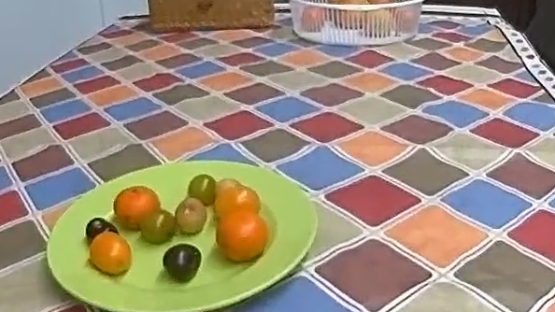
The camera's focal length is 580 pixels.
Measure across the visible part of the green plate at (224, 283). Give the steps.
Physical size ≈ 21.7 cm
Opposite edges: (49, 265), (314, 212)
Size in pixels = √((314 − 49)² + (265 − 212)²) = 270 px
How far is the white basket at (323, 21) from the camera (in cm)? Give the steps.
Physical size ≈ 23.0 cm
Opposite edges: (291, 13), (420, 13)
Size in pixels = 420 − 291 = 129 px
Depth = focal length × physical size ÷ size in pixels = 580 × 23.0 ÷ 129 = 103.4 cm
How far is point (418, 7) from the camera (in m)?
0.971
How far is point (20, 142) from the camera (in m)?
0.684
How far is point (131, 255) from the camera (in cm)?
43.1
